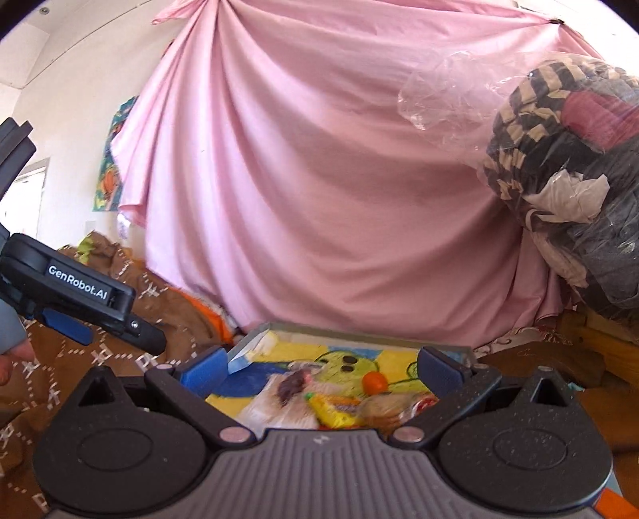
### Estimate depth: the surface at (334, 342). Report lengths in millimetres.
491

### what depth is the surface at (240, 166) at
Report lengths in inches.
22.2

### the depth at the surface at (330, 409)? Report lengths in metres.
0.284

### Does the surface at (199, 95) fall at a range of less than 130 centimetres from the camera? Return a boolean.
True

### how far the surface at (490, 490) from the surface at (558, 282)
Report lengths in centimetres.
56.3

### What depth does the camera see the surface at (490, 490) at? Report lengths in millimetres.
35

